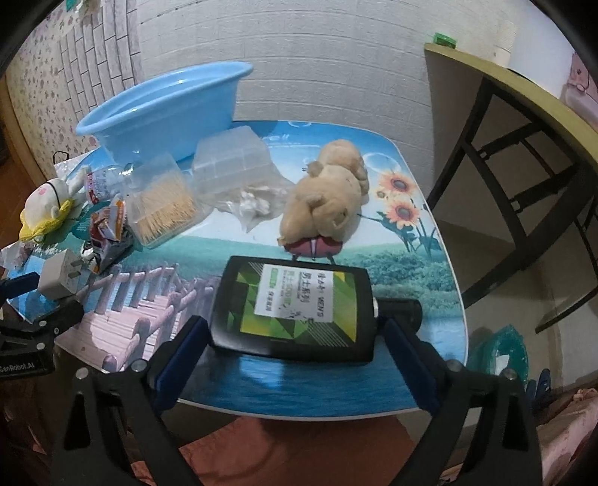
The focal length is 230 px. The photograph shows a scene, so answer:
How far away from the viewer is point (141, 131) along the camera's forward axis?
0.554 feet

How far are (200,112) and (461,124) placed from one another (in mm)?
732

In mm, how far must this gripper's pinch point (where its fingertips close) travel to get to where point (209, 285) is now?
64

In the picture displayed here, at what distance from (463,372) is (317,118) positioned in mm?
718

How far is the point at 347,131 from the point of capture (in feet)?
0.97

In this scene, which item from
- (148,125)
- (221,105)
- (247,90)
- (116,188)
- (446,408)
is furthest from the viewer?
(247,90)

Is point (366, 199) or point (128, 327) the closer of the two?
point (128, 327)

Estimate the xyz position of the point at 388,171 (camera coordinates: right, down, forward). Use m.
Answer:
(0.107, -0.095, 0.239)

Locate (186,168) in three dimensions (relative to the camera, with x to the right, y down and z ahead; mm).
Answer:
(-127, -97, 228)

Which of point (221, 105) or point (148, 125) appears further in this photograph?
point (221, 105)

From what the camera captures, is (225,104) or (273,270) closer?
(273,270)

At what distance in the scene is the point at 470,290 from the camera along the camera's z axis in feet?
1.30

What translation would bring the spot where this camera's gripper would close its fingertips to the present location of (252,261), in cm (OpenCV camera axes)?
(-2.7, -3.1, 0.3)

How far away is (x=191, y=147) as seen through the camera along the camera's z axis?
8.93 inches

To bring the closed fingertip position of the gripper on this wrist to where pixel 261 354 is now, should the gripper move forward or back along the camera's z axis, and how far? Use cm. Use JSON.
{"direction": "back", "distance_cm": 2.4}

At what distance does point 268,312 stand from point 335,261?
2.72 inches

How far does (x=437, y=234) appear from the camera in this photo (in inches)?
7.25

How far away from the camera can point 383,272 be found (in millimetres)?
159

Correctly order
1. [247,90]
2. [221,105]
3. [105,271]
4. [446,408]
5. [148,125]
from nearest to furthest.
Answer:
[446,408], [105,271], [148,125], [221,105], [247,90]

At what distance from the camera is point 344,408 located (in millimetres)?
105

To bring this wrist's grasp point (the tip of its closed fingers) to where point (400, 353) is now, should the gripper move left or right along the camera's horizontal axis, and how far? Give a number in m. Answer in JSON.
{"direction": "right", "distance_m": 0.044}

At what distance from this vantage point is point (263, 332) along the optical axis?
0.11 meters

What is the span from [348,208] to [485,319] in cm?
100.1

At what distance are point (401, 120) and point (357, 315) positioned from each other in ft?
2.23

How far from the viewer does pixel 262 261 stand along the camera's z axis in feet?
0.44

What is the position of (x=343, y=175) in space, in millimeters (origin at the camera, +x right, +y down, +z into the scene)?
(32, -53, 151)

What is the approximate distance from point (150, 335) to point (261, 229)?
11.5 cm
